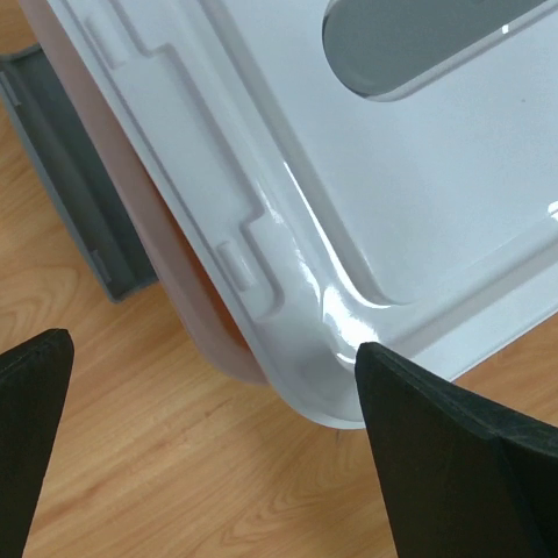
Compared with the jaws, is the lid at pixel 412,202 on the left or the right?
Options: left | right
right
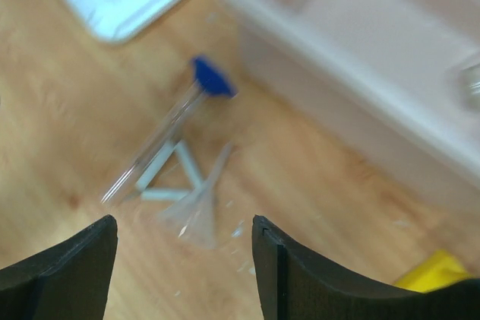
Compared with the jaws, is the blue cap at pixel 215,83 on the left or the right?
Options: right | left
right
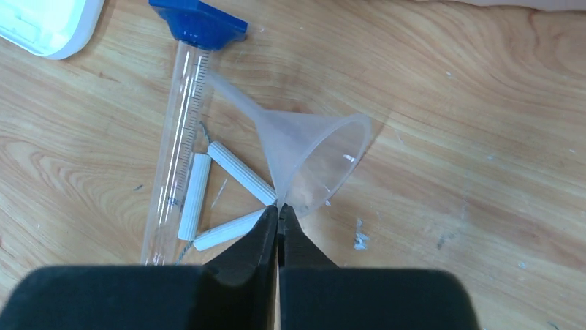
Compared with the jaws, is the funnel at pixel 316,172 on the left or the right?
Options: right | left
right
